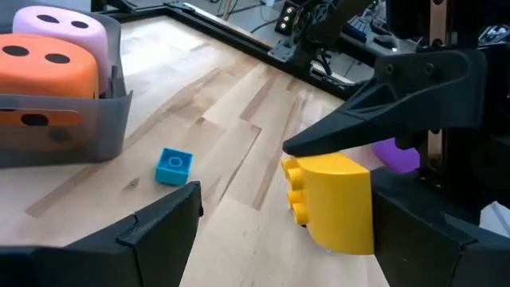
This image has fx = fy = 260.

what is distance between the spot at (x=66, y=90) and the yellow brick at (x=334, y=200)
235 mm
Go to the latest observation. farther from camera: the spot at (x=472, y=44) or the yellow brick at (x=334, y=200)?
the spot at (x=472, y=44)
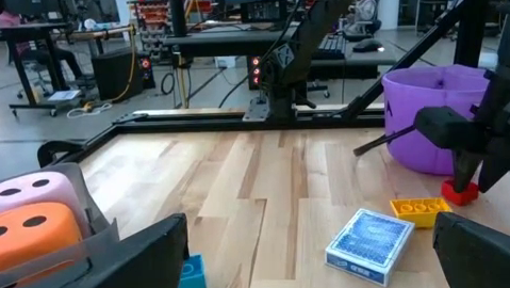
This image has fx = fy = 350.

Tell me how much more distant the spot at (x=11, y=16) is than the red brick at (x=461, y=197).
3496 mm
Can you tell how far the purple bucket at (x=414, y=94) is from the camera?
458 mm
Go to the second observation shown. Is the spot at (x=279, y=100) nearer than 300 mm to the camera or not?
nope
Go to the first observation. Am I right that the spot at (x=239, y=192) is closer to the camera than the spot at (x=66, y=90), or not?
nope
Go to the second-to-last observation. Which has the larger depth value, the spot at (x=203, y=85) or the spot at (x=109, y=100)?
the spot at (x=203, y=85)
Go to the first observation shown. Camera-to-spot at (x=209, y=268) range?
224 mm
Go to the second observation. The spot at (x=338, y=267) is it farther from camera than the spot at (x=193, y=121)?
nope
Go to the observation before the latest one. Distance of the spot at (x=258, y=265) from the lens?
242 mm
